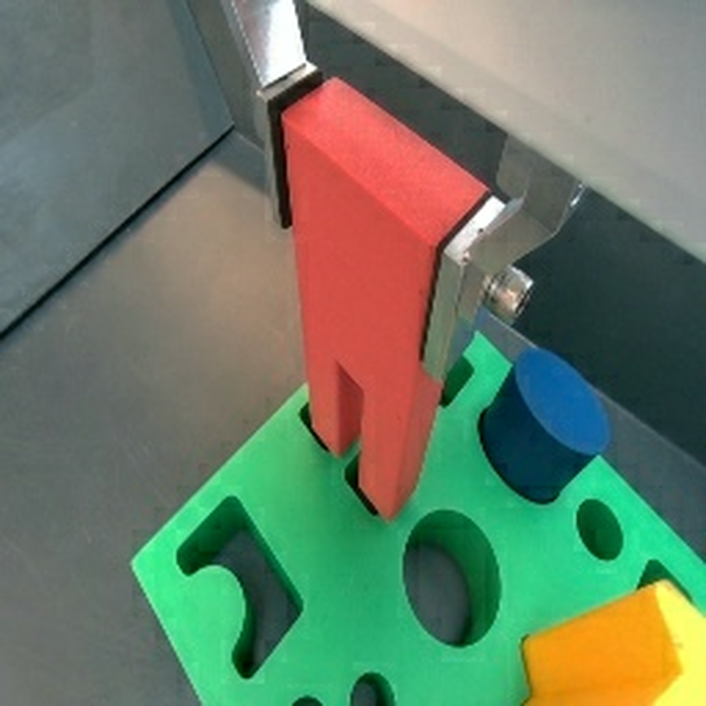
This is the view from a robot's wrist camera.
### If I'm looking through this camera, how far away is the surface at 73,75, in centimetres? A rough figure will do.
35

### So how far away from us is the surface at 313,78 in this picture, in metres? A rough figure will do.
0.14

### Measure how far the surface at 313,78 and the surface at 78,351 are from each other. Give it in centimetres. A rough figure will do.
27

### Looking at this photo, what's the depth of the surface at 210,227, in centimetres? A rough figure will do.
38

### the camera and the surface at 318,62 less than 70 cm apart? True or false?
true

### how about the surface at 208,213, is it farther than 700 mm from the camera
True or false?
false

